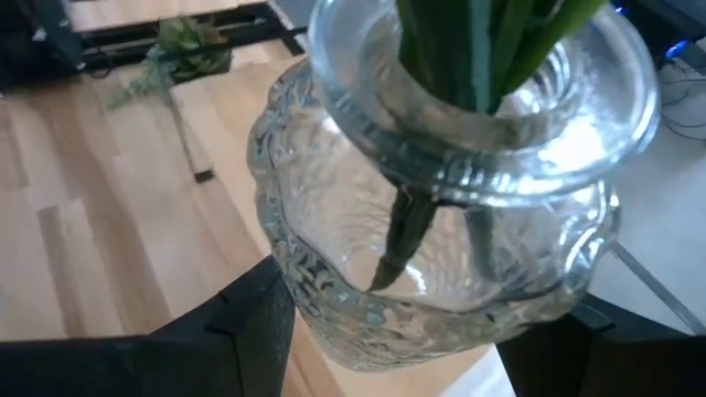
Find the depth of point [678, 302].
About 1519 mm
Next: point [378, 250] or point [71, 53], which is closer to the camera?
Point [378, 250]
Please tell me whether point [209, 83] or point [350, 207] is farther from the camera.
Point [209, 83]
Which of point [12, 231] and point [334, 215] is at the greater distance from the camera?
Point [12, 231]
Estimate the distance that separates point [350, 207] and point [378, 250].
About 9 mm
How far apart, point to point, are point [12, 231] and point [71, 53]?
About 272 mm
